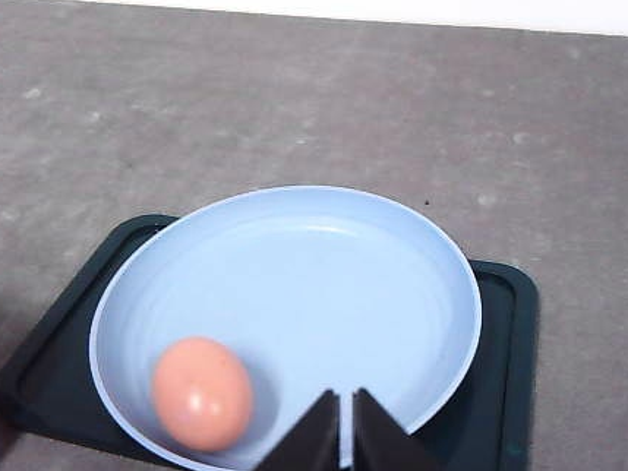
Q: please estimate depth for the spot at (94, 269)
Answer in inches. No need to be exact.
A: 16 in
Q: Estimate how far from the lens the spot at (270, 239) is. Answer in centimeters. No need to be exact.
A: 41 cm
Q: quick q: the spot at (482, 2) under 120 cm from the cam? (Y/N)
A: Y
